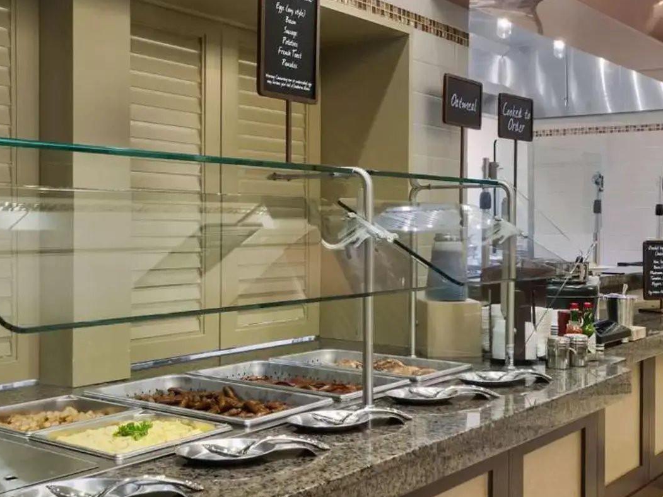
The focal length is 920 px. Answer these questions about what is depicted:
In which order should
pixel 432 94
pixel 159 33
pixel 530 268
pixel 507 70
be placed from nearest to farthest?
pixel 530 268, pixel 159 33, pixel 432 94, pixel 507 70

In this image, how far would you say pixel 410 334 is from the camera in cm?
344

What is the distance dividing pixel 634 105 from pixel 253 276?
6727mm

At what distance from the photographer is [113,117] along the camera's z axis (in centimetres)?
317

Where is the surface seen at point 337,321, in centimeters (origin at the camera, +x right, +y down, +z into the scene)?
(2, 23, 291)

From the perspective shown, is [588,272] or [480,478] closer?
[480,478]

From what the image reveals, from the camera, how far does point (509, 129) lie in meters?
4.88

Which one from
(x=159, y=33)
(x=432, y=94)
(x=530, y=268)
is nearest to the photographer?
(x=530, y=268)

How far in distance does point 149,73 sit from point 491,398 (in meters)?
1.88

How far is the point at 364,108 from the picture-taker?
4.35 metres

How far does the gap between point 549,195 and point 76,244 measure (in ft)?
20.7

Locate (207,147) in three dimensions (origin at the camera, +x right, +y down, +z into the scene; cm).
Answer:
(-51, -42, 376)

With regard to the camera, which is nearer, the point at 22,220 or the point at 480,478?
the point at 22,220

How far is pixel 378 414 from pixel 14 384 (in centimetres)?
129

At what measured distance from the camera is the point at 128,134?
128 inches

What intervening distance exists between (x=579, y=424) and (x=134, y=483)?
1677 mm

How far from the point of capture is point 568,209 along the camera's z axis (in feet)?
24.8

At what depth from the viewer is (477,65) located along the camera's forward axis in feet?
19.6

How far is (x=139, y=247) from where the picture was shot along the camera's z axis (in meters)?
1.78

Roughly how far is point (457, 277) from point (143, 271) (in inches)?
39.3

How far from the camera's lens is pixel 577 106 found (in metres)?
7.97

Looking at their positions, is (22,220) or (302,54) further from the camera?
(302,54)

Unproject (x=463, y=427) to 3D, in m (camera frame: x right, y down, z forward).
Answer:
(0.30, 0.42, 2.17)
